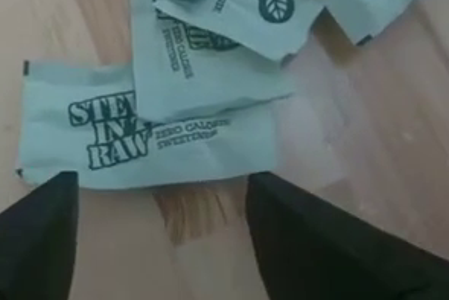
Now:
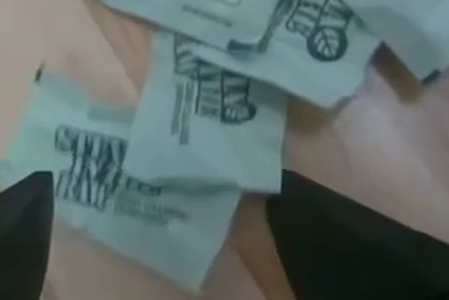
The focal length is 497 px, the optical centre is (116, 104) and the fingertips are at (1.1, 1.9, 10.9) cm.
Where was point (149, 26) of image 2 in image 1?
out of view
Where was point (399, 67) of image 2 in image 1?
[337, 31]
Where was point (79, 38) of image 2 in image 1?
out of view
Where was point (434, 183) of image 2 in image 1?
[324, 136]
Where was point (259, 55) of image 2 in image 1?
[215, 12]
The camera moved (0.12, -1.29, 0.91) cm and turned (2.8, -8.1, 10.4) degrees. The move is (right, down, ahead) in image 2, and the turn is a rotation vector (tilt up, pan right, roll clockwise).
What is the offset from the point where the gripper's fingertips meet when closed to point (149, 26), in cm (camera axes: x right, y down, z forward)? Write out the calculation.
Same point in image 1: out of view, so can't triangulate
Depth ~ 12.2 cm
Right of the camera = (x - centre x) * depth / focal length = (149 - 116) * 12.2 / 497 = 0.8 cm
Down from the camera = (y - centre y) * depth / focal length = (26 - 104) * 12.2 / 497 = -1.9 cm
Offset = (right, down, depth) - fingertips = (0.8, -1.9, 12.2) - (1.1, 1.9, 10.9) = (-0.3, -3.8, 1.3) cm
Between the fingers? no
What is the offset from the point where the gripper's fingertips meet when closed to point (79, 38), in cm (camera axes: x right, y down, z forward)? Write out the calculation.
Same point in image 1: out of view, so can't triangulate
Depth ~ 12.7 cm
Right of the camera = (x - centre x) * depth / focal length = (79 - 116) * 12.7 / 497 = -0.9 cm
Down from the camera = (y - centre y) * depth / focal length = (38 - 104) * 12.7 / 497 = -1.7 cm
Offset = (right, down, depth) - fingertips = (-0.9, -1.7, 12.7) - (1.1, 1.9, 10.9) = (-2.0, -3.6, 1.8) cm
Between the fingers? no
